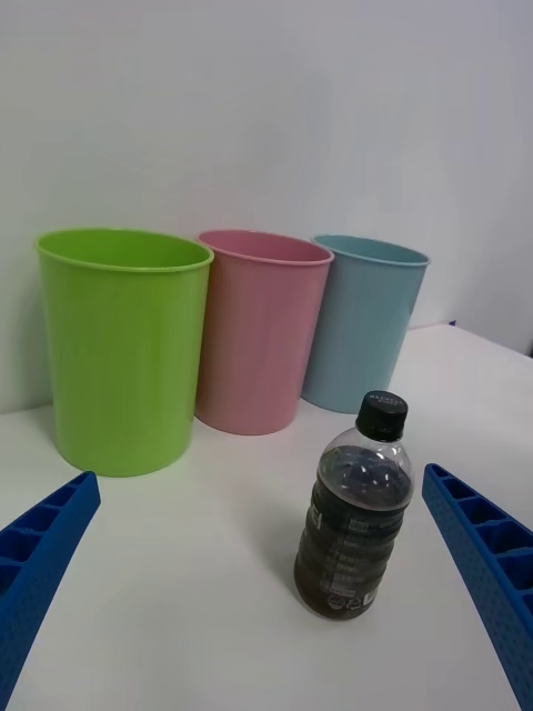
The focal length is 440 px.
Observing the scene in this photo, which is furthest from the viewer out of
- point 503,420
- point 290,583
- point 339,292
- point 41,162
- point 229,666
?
point 503,420

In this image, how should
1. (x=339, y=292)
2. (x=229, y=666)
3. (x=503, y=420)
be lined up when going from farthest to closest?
1. (x=503, y=420)
2. (x=339, y=292)
3. (x=229, y=666)

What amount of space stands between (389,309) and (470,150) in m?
0.465

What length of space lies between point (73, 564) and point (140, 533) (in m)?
0.058

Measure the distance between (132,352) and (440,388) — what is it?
0.535 m

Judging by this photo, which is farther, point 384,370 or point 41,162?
point 384,370

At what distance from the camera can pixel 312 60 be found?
54.4cm

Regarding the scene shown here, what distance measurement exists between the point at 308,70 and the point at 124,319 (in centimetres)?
41.2

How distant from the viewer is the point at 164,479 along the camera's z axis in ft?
1.485

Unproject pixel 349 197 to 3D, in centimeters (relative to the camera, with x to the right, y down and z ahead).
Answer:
(13.2, -25.1, 68.0)

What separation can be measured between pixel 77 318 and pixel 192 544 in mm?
221

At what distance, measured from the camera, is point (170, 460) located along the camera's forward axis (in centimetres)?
46.9

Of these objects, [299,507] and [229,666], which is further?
[299,507]

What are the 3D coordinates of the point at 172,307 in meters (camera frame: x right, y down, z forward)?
(-0.081, -0.045, 0.385)

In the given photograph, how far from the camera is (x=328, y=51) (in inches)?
21.70

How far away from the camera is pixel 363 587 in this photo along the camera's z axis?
1.052 feet

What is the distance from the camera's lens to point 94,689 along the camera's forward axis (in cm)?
27.2

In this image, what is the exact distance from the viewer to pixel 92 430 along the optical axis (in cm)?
41.9

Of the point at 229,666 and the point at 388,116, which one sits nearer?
the point at 229,666

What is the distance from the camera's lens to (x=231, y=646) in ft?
1.005

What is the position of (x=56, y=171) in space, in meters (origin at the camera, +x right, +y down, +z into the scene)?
(-0.211, -0.188, 0.438)

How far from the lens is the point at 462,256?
3.108ft

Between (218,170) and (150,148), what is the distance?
89 millimetres
